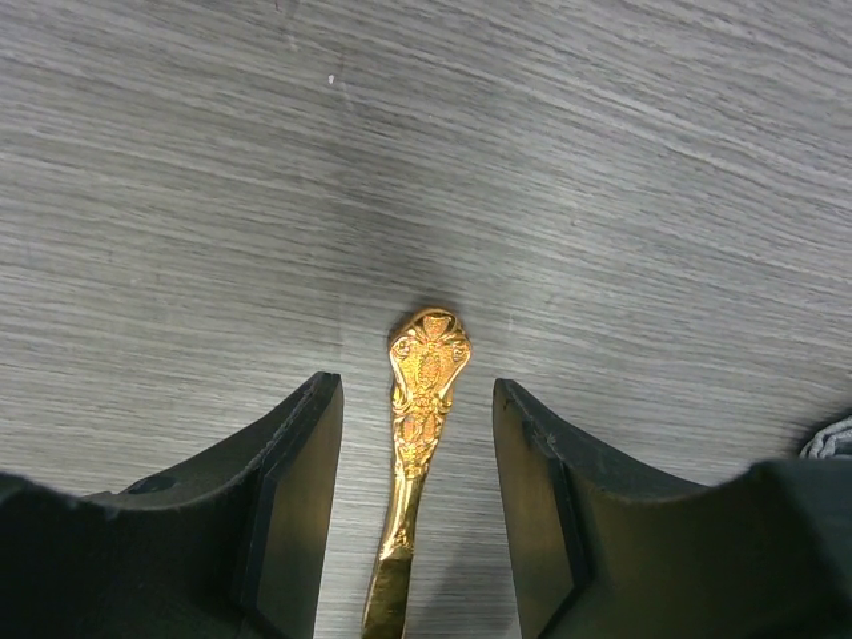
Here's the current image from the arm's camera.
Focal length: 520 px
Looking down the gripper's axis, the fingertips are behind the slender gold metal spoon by 1.6 centimeters.
